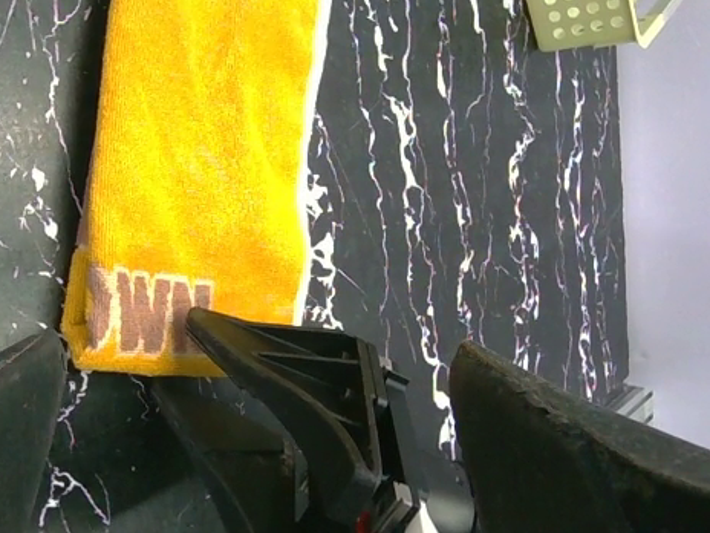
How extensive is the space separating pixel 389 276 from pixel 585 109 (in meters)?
0.351

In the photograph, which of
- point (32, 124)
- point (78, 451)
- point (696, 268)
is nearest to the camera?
point (32, 124)

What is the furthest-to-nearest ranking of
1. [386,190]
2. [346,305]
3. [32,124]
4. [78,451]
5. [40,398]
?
[386,190] → [346,305] → [78,451] → [32,124] → [40,398]

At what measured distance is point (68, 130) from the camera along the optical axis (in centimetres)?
27.2

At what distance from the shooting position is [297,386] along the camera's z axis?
27.3cm

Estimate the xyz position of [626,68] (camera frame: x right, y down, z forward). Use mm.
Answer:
(293, -217, 766)

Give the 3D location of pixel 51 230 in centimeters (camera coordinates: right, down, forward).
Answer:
(-13.0, -1.5, 26.8)

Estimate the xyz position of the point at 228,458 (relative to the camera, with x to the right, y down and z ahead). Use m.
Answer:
(-0.055, 0.084, 0.286)

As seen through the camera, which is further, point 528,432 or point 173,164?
point 173,164

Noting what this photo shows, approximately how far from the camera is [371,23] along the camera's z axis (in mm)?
428

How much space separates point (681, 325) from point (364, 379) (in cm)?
64.4

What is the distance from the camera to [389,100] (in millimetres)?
445

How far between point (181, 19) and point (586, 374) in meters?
0.579

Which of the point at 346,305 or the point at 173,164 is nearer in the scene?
the point at 173,164

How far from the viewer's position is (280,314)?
0.352 metres

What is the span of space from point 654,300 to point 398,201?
19.08 inches

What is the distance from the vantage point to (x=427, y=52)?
47.9cm

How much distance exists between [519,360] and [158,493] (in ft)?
1.230

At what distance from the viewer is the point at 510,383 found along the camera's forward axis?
11.6 cm

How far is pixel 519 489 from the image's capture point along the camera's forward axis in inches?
4.30

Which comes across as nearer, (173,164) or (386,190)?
(173,164)

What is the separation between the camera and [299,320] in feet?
1.220

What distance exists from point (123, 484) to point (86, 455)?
2.7cm
